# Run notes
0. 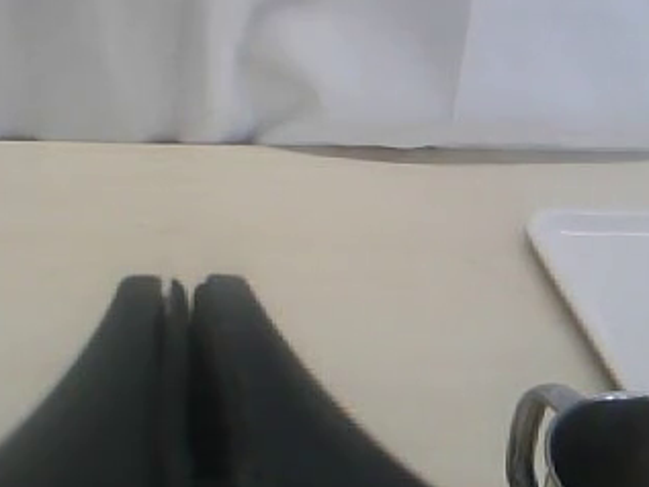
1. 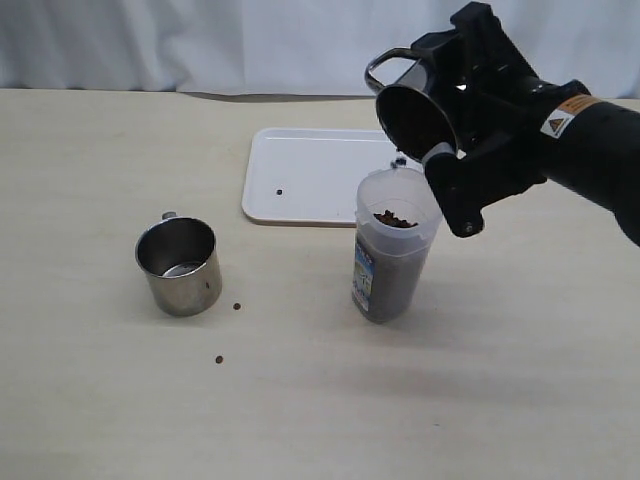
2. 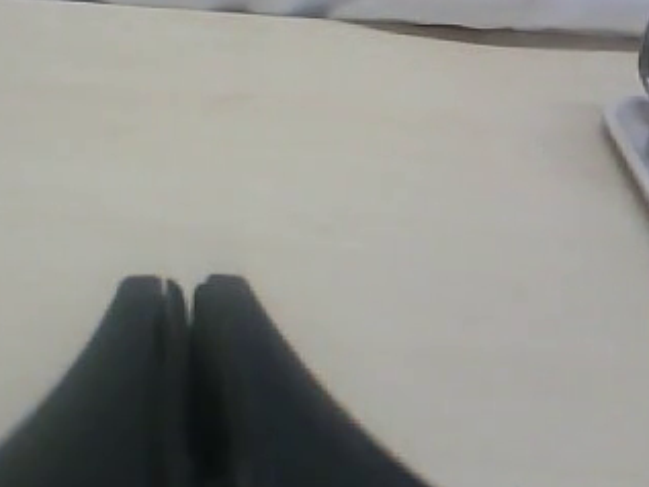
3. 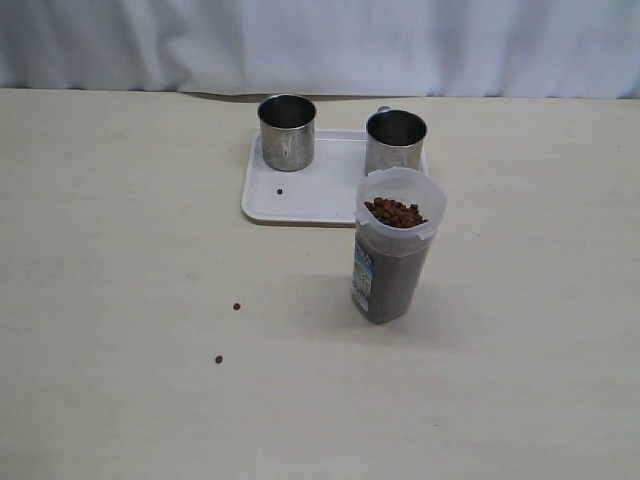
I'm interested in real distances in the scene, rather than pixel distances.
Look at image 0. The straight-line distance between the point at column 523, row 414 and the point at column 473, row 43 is 0.362 meters.
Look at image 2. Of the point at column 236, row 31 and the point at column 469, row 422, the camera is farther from the point at column 236, row 31.
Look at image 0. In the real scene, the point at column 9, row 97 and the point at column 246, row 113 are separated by 0.169 meters, point to point.
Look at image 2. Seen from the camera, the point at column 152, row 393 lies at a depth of 0.088 meters.
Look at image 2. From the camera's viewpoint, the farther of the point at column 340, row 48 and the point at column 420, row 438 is the point at column 340, row 48.
